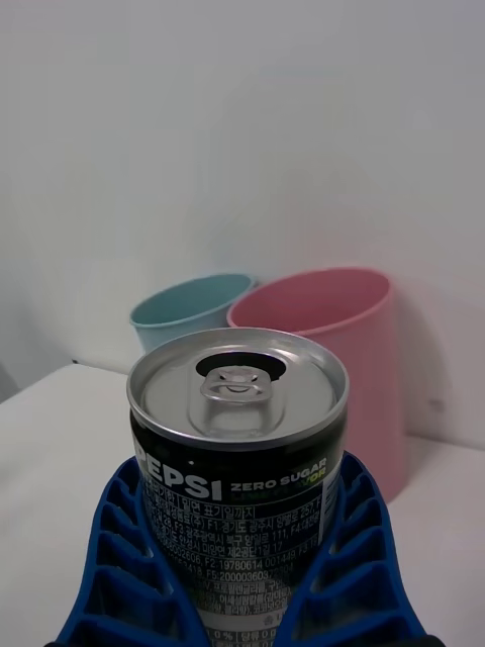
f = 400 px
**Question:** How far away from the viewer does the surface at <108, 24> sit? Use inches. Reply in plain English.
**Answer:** Estimated at 18.8 in.

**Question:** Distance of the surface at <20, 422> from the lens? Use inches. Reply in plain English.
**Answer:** Approximately 30.6 in.

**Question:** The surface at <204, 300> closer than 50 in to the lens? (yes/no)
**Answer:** yes

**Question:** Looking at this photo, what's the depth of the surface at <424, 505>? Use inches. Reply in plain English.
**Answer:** Close to 15.3 in.

